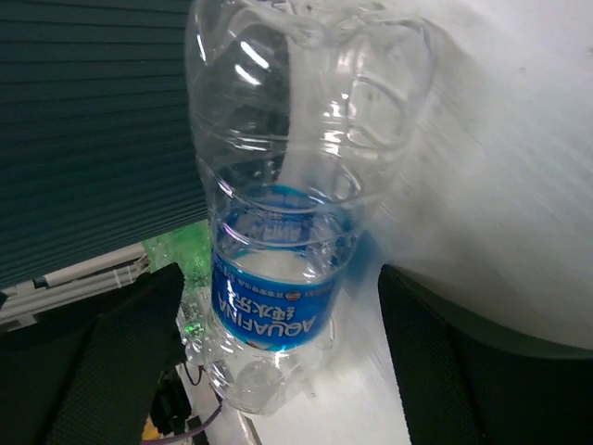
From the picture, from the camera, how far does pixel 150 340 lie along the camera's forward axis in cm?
11.5

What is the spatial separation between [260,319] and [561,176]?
0.102 metres

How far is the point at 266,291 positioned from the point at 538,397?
87 mm

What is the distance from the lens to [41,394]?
6.6 cm

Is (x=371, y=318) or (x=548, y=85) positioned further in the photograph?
(x=371, y=318)

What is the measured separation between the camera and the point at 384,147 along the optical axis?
0.127m

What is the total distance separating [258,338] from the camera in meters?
0.143

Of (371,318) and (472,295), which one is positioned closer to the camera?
(472,295)

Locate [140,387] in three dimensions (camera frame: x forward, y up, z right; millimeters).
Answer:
(108, -48, -47)

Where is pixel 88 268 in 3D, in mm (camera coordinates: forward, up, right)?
(755, -84, -437)

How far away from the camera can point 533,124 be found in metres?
0.085

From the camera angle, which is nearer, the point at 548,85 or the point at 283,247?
the point at 548,85

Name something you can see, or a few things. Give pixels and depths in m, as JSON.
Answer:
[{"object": "bottle", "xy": [278, 269], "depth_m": 0.125}]

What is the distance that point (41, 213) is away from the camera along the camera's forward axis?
138 millimetres

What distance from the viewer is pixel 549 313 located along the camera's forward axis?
0.094 m

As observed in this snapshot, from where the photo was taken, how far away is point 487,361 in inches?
2.57
